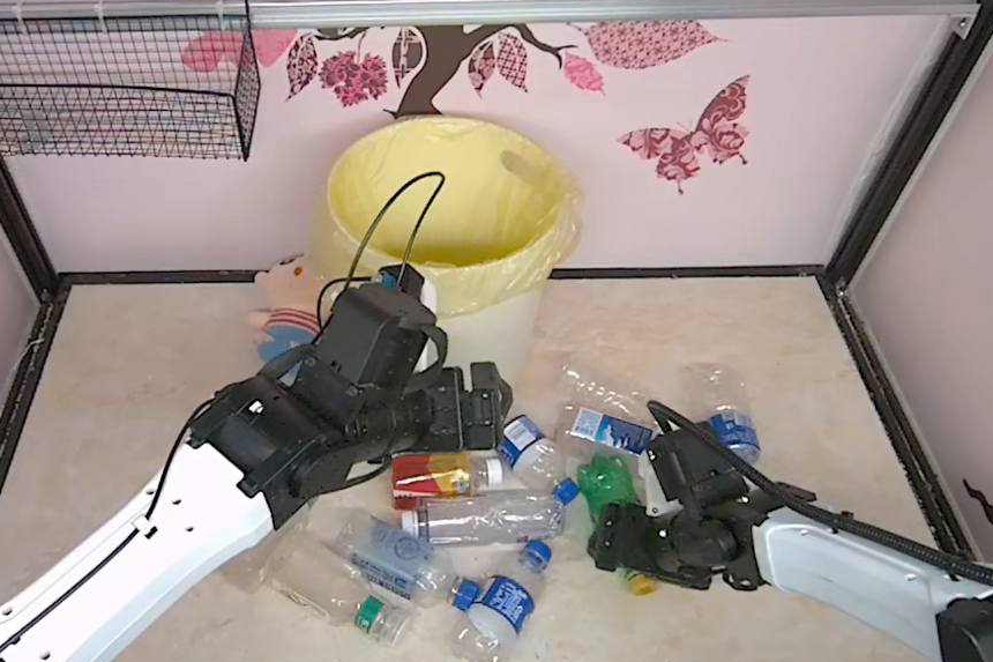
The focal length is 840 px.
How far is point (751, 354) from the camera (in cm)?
115.8
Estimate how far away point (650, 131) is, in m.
1.127
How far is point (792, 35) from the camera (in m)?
1.020
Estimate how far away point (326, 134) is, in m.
1.054
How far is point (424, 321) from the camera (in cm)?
54.9
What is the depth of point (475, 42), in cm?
101.2
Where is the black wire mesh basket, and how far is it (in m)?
(140, 75), 1.234 m
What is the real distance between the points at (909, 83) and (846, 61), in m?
0.092
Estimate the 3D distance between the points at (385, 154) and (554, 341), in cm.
35.9
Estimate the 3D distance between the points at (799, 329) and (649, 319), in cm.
20.8
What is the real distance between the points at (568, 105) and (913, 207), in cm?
49.4
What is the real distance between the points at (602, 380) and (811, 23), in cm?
49.4
